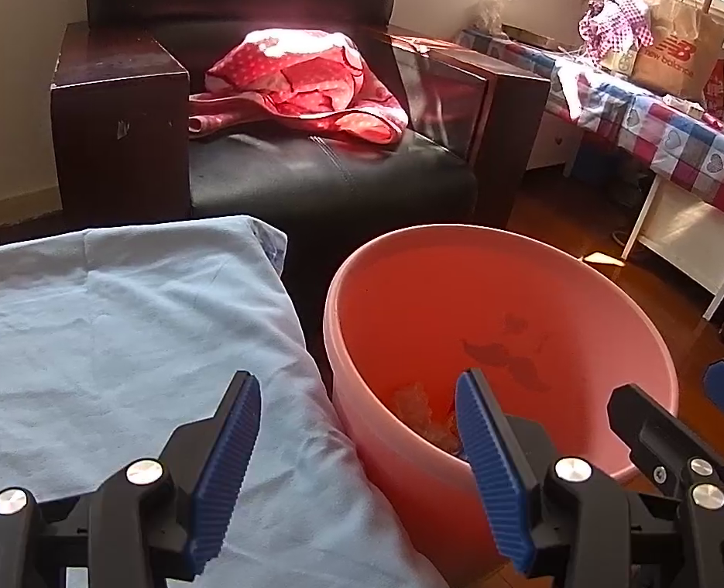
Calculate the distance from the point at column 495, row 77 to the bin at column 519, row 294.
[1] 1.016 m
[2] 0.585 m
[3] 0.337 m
2
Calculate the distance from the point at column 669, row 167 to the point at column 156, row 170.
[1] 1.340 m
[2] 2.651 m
1
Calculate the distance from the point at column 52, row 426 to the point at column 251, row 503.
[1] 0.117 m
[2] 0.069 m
1
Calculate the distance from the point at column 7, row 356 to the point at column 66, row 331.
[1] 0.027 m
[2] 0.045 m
2
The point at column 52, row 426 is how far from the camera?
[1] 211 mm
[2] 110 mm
1
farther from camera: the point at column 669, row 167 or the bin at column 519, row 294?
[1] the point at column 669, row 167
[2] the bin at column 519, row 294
1
